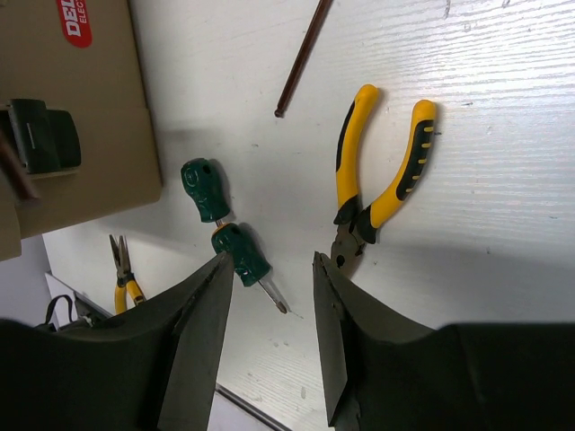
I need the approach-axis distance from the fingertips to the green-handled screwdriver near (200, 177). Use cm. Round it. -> about 15 cm
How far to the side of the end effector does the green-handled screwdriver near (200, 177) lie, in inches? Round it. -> left: 3 in
